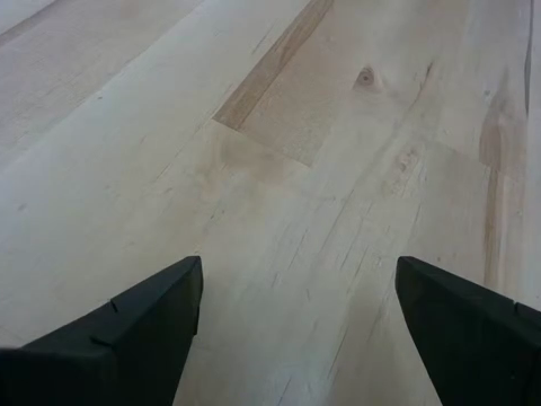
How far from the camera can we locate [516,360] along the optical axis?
6.3 centimetres

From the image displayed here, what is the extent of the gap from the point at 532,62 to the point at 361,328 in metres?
0.208

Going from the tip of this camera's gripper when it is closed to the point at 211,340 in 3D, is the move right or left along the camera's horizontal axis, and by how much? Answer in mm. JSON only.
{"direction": "left", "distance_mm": 26}

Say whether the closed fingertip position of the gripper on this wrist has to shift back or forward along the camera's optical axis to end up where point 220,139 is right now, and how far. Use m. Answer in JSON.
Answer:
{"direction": "forward", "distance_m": 0.033}

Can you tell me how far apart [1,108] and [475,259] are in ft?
0.599

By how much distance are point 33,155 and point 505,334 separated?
0.142 meters

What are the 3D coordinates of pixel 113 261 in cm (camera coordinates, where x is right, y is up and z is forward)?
(-4.8, -1.8, 11.0)

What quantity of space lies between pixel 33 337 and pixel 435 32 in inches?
9.57

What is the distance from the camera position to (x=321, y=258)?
12.4cm

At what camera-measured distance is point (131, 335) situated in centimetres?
6.3

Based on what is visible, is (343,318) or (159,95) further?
(159,95)

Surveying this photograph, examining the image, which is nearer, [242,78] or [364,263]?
[364,263]

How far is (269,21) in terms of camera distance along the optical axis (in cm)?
18.9

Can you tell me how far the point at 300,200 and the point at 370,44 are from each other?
11.2 cm

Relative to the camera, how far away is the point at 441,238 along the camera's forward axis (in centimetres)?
13.8

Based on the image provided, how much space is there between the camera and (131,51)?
0.159 meters

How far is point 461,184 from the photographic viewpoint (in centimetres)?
15.5

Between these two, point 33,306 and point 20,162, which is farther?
point 20,162

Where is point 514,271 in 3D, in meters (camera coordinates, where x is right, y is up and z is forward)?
(0.092, -0.026, 0.137)

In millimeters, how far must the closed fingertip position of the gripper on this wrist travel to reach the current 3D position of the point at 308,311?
15

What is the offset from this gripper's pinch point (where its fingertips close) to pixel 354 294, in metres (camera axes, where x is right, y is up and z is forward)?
(0.018, -0.010, 0.010)

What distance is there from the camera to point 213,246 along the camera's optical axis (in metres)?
0.119

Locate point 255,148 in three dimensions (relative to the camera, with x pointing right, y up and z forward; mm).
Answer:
(-6, 21, 144)

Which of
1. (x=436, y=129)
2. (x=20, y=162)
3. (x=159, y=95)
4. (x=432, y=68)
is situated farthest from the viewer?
(x=432, y=68)

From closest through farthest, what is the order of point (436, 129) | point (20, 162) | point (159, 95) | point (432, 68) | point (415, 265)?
point (415, 265)
point (20, 162)
point (159, 95)
point (436, 129)
point (432, 68)

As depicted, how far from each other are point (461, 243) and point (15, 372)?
142mm

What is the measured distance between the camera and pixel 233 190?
0.132 metres
